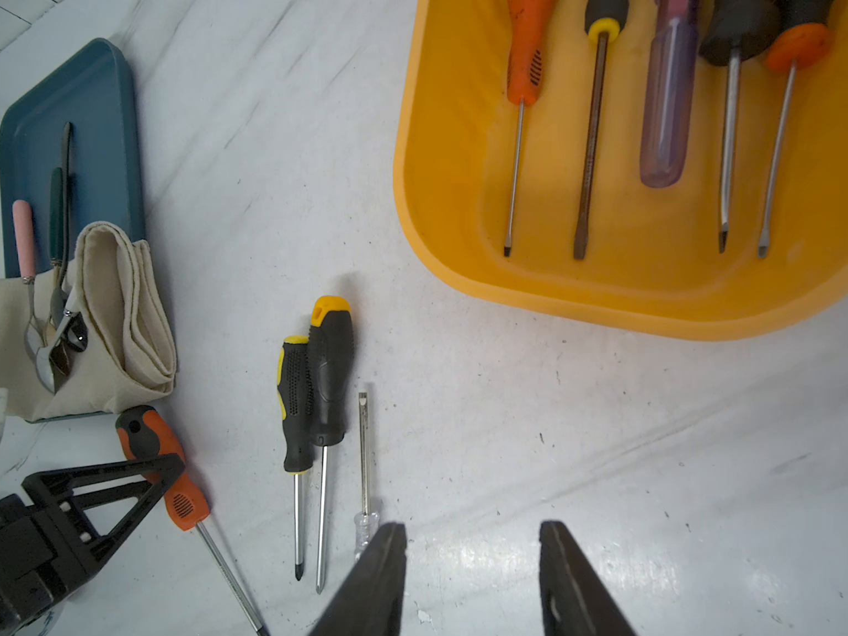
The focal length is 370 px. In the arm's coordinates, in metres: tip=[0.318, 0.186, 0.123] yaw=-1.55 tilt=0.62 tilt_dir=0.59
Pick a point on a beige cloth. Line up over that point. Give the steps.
Beige cloth: at (123, 370)
Spot straight below the gripper: (548, 444)
Error right in the picture ≈ -0.310 m
Error up in the picture ≈ 0.030 m
Picture right, in the arm's axes = (cos(yaw), sin(yaw)) = (cos(-1.55), sin(-1.55)) = (0.021, -1.000)
Picture up, in the arm's axes = (-sin(yaw), cos(yaw)) = (1.000, 0.021)
Move = error right × picture right + error up × picture up = -0.310 × (0.021, -1.000) + 0.030 × (1.000, 0.021) = (0.023, 0.311) m
New position = tip + move = (0.318, 0.186) + (0.023, 0.311) = (0.341, 0.497) m
Distance to move = √(0.023² + 0.311²) = 0.312 m
Lined up already (within 0.02 m)? 0.312 ≥ 0.02, so no
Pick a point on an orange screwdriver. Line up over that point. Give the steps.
Orange screwdriver: at (145, 435)
Spot straight below the gripper: (548, 444)
Error right in the picture ≈ -0.300 m
Error up in the picture ≈ -0.016 m, ignoring height (the point only appears above the landing spot because of the viewpoint)
Picture right, in the arm's axes = (cos(yaw), sin(yaw)) = (cos(-1.55), sin(-1.55)) = (0.021, -1.000)
Picture up, in the arm's axes = (-sin(yaw), cos(yaw)) = (1.000, 0.021)
Move = error right × picture right + error up × picture up = -0.300 × (0.021, -1.000) + (-0.016) × (1.000, 0.021) = (-0.022, 0.300) m
New position = tip + move = (0.318, 0.186) + (-0.022, 0.300) = (0.296, 0.486) m
Distance to move = √((-0.022)² + 0.300²) = 0.301 m
Lined up already (within 0.02 m)? 0.301 ≥ 0.02, so no
